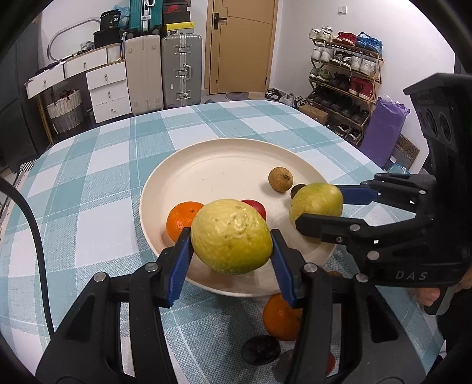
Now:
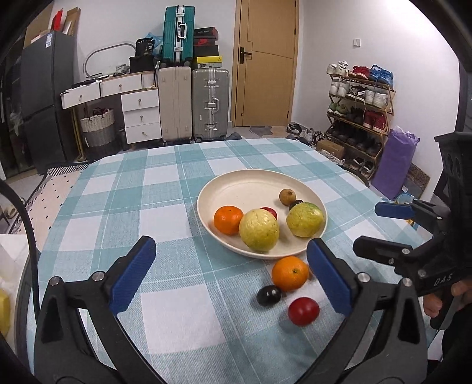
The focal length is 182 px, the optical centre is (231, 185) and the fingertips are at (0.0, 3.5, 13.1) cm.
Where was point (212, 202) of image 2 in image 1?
[166, 194]
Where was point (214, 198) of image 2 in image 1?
[169, 186]
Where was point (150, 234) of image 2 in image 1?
[88, 250]
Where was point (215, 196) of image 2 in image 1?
[170, 183]
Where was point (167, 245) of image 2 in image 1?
[108, 268]
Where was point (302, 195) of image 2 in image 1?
[300, 173]
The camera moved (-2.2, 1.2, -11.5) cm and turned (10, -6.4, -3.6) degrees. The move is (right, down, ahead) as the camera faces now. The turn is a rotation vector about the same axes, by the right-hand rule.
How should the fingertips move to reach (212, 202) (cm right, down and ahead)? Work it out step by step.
Match in image 1: (166, 194)
Lens distortion: too large to triangulate
Depth by eye ≈ 33.1 cm
Right of the camera ≈ -3.4 cm
Down from the camera ≈ 3.3 cm
From the fingertips = (right, down, depth) − fingertips = (-3.4, 3.3, 33.1) − (0.0, 3.5, 13.1) = (-3.4, -0.2, 20.0) cm
Is that point where the fingertips would close? no
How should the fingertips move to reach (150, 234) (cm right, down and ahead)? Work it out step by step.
Match in image 1: (88, 250)
Lens distortion: too large to triangulate
Depth by eye ≈ 27.0 cm
Right of the camera ≈ -13.2 cm
Down from the camera ≈ 8.1 cm
From the fingertips = (right, down, depth) − fingertips = (-13.2, 8.1, 27.0) − (0.0, 3.5, 13.1) = (-13.2, 4.6, 13.9) cm
Is that point where the fingertips would close? no
